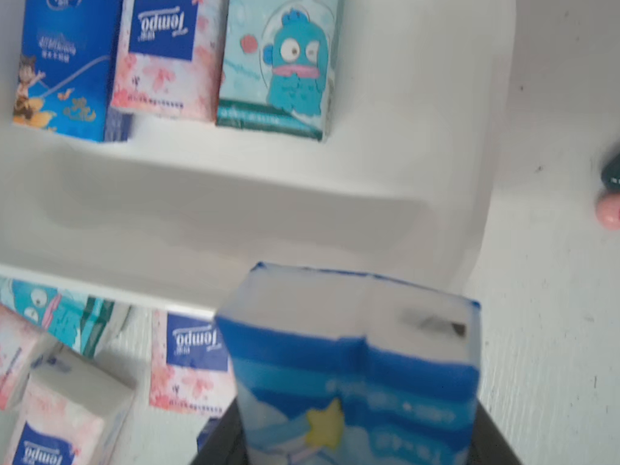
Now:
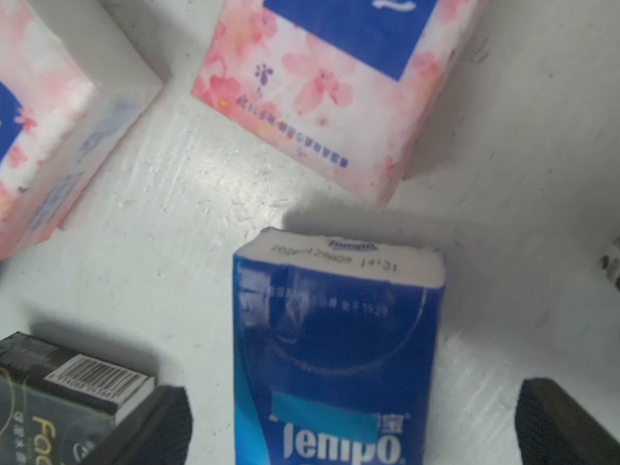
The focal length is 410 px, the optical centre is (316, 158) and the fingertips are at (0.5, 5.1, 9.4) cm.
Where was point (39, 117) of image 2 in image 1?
[81, 446]
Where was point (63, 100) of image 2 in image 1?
[91, 433]
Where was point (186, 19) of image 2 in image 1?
[136, 353]
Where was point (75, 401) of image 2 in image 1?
out of view
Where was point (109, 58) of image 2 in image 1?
[108, 398]
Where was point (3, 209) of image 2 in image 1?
out of view
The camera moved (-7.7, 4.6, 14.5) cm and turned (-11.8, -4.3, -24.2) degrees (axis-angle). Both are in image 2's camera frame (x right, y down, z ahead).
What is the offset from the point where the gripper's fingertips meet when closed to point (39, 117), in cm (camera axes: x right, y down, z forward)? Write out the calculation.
In image 1: (81, 446)
Lens distortion: small, but non-square pixels can throw off triangulation
Depth ≈ 10.8 cm
Right of the camera = (x − centre x) × depth / focal length = (39 − 316) × 10.8 / 410 = -7.3 cm
Down from the camera = (y − centre y) × depth / focal length = (117 − 158) × 10.8 / 410 = -1.1 cm
From the fingertips = (right, down, depth) − fingertips = (-7.3, -1.1, 10.8) − (0.5, 5.1, 9.4) = (-7.8, -6.2, 1.4) cm
Would the fingertips close on that exact spot? no
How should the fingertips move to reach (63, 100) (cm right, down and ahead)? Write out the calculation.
In image 1: (91, 433)
Lens distortion: small, but non-square pixels can throw off triangulation
Depth ≈ 10.5 cm
Right of the camera = (x − centre x) × depth / focal length = (63 − 316) × 10.5 / 410 = -6.5 cm
Down from the camera = (y − centre y) × depth / focal length = (100 − 158) × 10.5 / 410 = -1.5 cm
From the fingertips = (right, down, depth) − fingertips = (-6.5, -1.5, 10.5) − (0.5, 5.1, 9.4) = (-7.0, -6.6, 1.1) cm
Would the fingertips close on that exact spot? no
